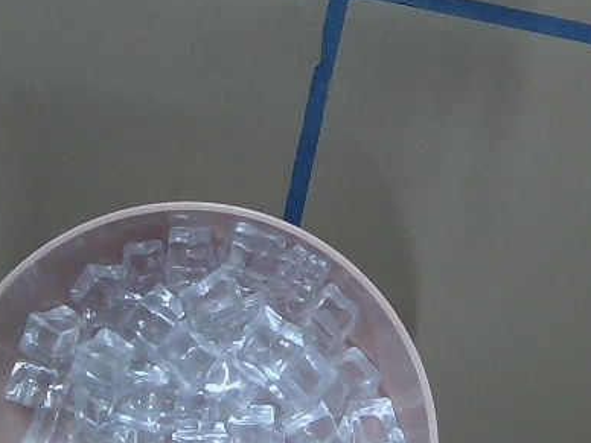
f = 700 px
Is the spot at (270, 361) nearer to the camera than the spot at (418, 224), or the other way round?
the spot at (270, 361)
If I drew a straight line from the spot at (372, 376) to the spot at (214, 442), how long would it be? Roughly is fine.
approx. 8 centimeters
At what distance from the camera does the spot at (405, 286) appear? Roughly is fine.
approx. 38 centimeters
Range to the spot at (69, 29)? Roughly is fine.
approx. 37 centimeters
